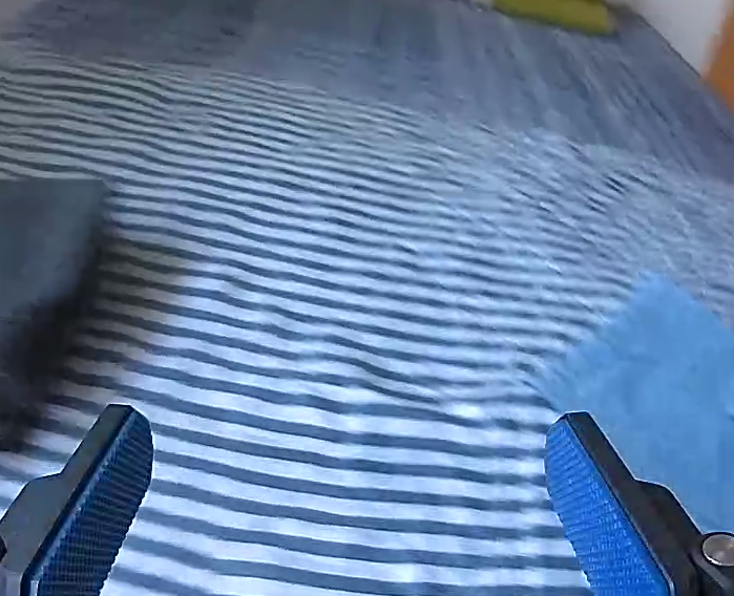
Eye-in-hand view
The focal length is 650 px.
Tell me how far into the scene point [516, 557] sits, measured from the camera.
The depth is 38.9 cm.
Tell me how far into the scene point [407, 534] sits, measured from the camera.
The depth is 38.9 cm.
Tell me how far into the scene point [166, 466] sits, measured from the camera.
The depth is 38.8 cm.
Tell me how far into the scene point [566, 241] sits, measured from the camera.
The depth is 65.7 cm.
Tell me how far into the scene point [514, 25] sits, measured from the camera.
The depth is 127.1 cm.
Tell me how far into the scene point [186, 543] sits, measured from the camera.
The depth is 35.5 cm.
